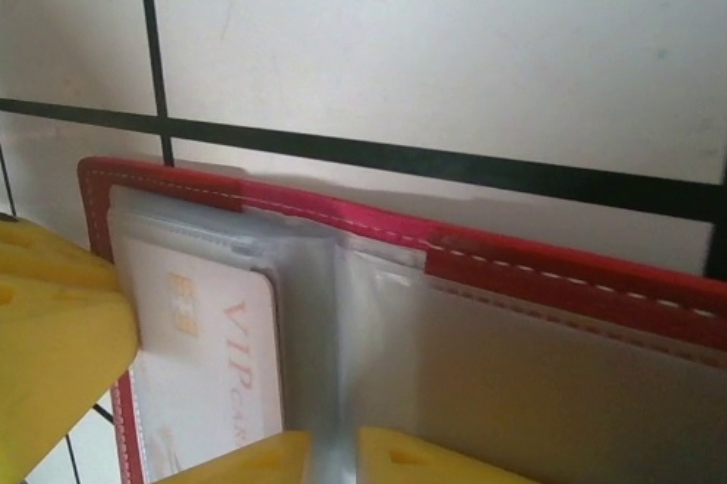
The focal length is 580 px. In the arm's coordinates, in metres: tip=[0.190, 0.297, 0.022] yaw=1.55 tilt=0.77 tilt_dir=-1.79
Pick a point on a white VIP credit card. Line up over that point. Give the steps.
White VIP credit card: at (205, 370)
Going straight down, the gripper lands at: (347, 448)
Error right in the picture ≈ -0.028 m
Error up in the picture ≈ 0.007 m
Picture right, in the arm's axes = (cos(yaw), sin(yaw)) = (cos(1.55), sin(1.55)) = (0.021, 1.000)
Picture up, in the arm's axes = (-sin(yaw), cos(yaw)) = (-1.000, 0.021)
Move = error right × picture right + error up × picture up = -0.028 × (0.021, 1.000) + 0.007 × (-1.000, 0.021) = (-0.008, -0.028) m
Goal = tip + move = (0.190, 0.297) + (-0.008, -0.028) = (0.182, 0.269) m
Length of the move = √((-0.008)² + (-0.028)²) = 0.029 m
Lined up to begin with (within 0.02 m)? 0.029 ≥ 0.02, so no
